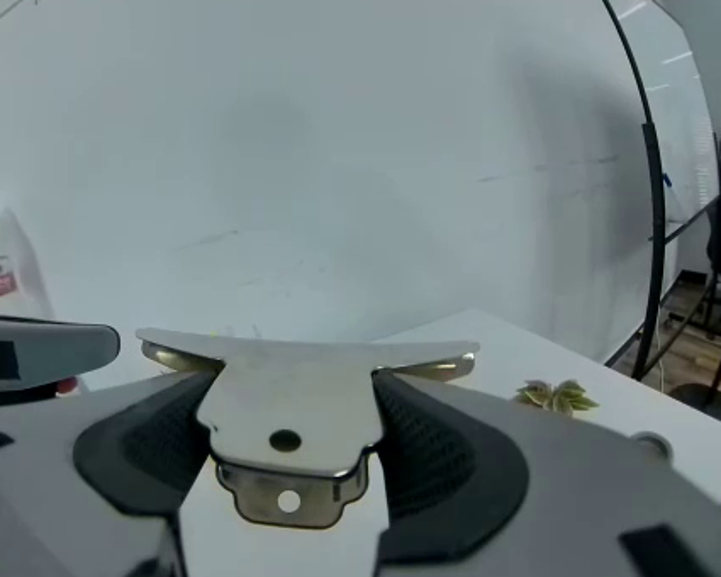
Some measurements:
Question: Please tell me the depth of the surface at (111, 216) as seen from the camera. Tell me briefly.
Answer: Around 39.7 centimeters.

Question: How far is the surface at (374, 272) away from the surface at (460, 123)? Tell me briefly.
Answer: 46.6 centimeters

Question: From where the camera sits, does the surface at (460, 123) lie nearer than the surface at (525, 301)? Reply YES or NO.
Answer: YES

Question: How much more remote from the camera is the surface at (374, 272) than the surface at (275, 163)? Tell me briefly.
Answer: Approximately 12.7 centimeters.

